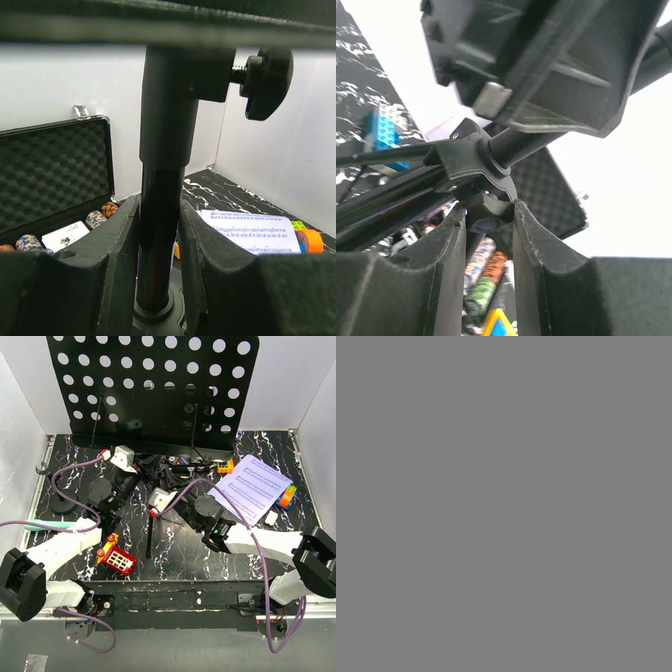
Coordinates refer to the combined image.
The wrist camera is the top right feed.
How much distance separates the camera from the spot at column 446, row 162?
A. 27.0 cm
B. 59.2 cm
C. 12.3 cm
C

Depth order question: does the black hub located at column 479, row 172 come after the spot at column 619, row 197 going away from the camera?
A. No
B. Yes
A

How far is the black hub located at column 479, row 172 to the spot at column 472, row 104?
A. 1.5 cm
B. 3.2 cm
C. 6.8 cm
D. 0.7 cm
C

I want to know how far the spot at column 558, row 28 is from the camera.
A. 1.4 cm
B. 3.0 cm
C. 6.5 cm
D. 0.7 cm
C

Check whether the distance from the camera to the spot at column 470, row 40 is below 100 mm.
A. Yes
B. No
A

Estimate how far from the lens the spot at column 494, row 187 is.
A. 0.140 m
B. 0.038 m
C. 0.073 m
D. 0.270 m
A

